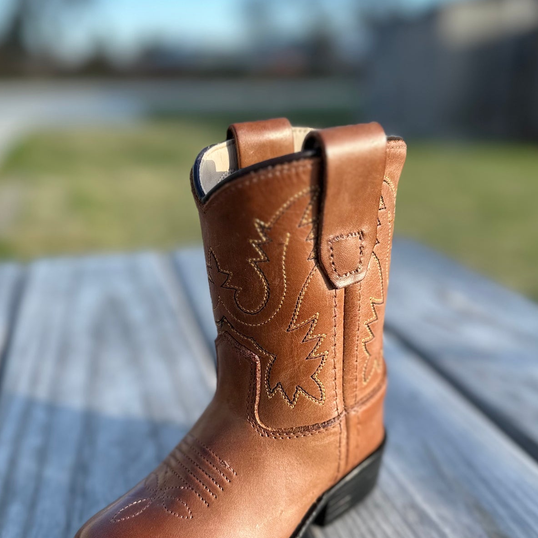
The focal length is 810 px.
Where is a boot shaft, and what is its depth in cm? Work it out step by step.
Pixel: (300, 263)
Edges: (287, 122), (348, 463)
Size in the image = √((348 - 287)² + (463 - 122)²) = 346 px
Real size ≈ 13.8 cm
Depth = focal length · real size / size in the image = 810 · 13.8 / 346 = 32.3 cm
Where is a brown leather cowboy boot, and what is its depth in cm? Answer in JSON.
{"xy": [268, 375], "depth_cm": 33.6}
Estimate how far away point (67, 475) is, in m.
0.406
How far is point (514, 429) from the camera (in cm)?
44.2
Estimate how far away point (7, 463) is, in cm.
41.5
